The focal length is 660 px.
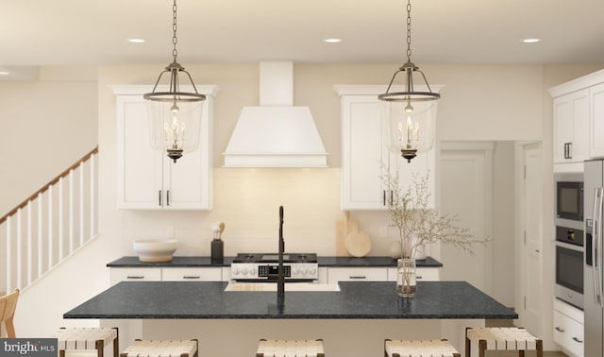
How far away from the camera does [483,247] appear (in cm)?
833

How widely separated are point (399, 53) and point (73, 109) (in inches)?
167

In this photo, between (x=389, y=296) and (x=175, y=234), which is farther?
(x=175, y=234)

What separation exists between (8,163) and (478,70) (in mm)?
5580

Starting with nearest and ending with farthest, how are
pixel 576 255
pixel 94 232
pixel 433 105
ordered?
pixel 433 105 < pixel 576 255 < pixel 94 232

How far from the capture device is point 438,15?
4.59 m

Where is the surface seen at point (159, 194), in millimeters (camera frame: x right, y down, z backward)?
(-1334, 145, -6191)

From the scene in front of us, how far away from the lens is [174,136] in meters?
3.68

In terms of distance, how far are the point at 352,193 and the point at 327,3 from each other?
2.33 metres

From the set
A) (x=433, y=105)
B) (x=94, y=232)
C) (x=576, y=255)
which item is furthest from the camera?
(x=94, y=232)

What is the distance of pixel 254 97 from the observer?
6523mm

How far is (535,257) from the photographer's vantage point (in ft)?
22.6

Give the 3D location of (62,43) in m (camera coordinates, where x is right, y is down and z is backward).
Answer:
(-1.99, -1.12, -5.53)

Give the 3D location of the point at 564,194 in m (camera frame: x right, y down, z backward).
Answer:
(2.35, 0.14, -5.93)

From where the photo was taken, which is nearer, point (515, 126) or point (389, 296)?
point (389, 296)

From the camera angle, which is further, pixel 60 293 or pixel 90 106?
pixel 90 106

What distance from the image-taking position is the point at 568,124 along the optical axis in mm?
6043

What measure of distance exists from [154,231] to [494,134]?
350 centimetres

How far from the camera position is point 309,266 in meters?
5.89

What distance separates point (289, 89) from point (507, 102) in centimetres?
217

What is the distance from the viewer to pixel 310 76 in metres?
6.53

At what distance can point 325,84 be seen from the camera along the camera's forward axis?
654cm

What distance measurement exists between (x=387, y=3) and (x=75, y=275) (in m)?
4.13
